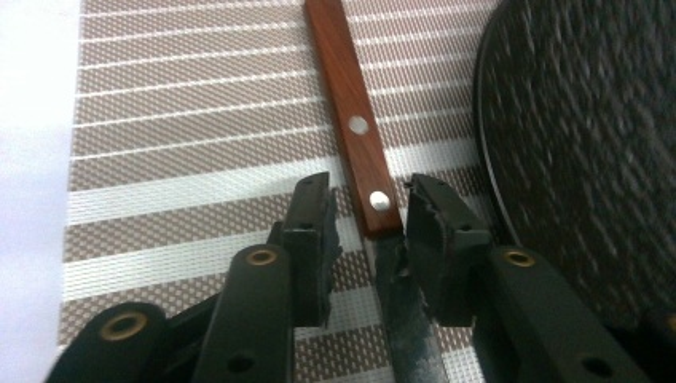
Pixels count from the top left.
What's nearer the camera in this picture, the surface at (413,21) or the surface at (133,112)?
=> It looks like the surface at (133,112) is nearer.
If I'm looking through this camera, how far away is the knife near (362,150)?
=> The knife near (362,150) sits about 11.2 centimetres away.
Estimate the distance from the camera to the surface at (18,233).
=> About 10.3 centimetres.
Give me the depth of the surface at (187,118).
=> That's 12.3 centimetres.
How distant is the knife near (362,150) from the surface at (187,118)?
=> Roughly 6.4 centimetres.
From this vantage point, how far off is the surface at (198,216)?
=> 11.0 centimetres.
